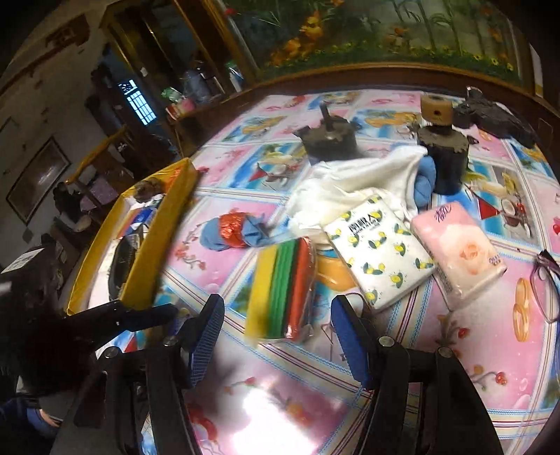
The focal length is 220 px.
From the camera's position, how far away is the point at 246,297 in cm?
18.8

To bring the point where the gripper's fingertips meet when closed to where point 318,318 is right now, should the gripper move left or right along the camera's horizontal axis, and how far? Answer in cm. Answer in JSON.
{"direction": "right", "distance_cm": 3.1}

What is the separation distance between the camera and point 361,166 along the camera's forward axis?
0.16m

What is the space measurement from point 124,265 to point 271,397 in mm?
258

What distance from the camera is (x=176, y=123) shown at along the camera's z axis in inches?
70.43

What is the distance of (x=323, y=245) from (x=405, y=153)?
10.4 cm

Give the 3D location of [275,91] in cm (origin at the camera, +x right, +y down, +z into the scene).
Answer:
(-0.8, -102.6, 120.8)

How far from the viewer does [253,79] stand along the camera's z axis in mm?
1226

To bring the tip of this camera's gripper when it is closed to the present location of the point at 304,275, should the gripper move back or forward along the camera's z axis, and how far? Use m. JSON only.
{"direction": "forward", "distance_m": 0.022}

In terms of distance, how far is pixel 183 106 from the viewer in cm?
160.3

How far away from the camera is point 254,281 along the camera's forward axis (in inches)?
6.45

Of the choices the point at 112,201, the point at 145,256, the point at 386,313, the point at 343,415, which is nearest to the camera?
the point at 343,415

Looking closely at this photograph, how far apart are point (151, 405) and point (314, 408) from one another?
113mm

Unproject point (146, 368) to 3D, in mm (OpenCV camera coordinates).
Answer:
(-46, 45, 56)

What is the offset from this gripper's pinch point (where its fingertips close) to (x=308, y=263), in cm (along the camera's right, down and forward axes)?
(2.2, -2.1, 2.8)

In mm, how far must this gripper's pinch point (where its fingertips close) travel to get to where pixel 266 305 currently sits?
21

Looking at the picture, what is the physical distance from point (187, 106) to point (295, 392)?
2.19 m

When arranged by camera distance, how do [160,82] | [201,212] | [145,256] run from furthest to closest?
1. [160,82]
2. [201,212]
3. [145,256]

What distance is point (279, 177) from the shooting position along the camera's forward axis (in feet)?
0.94

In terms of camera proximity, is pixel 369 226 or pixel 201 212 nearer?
pixel 369 226

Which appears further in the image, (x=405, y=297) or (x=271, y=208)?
(x=271, y=208)

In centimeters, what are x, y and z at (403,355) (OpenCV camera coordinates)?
(4.8, 4.3, 6.3)

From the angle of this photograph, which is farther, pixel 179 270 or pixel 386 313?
pixel 179 270

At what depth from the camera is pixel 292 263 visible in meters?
0.16

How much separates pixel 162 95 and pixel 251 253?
228.2 centimetres

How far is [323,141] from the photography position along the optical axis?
0.638 ft

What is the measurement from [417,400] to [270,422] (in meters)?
0.10
